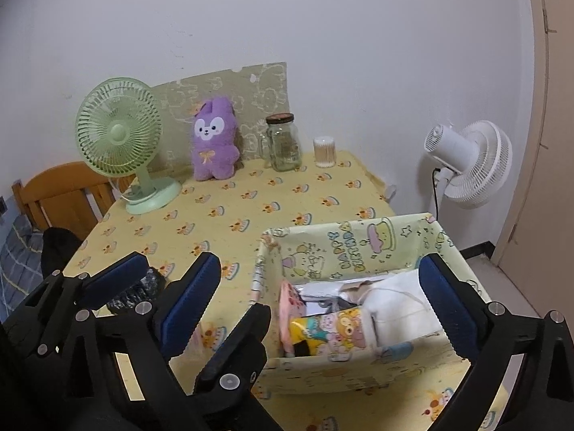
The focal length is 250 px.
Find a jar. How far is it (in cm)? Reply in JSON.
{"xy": [281, 134], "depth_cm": 59.7}
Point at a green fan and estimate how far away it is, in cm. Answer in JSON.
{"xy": [118, 125], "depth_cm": 36.0}
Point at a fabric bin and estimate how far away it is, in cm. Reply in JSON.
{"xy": [362, 247], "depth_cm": 27.3}
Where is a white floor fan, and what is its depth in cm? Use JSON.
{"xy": [474, 157], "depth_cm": 62.1}
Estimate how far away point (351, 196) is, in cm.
50.4
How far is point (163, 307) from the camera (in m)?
0.066
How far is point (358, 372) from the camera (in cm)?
14.1
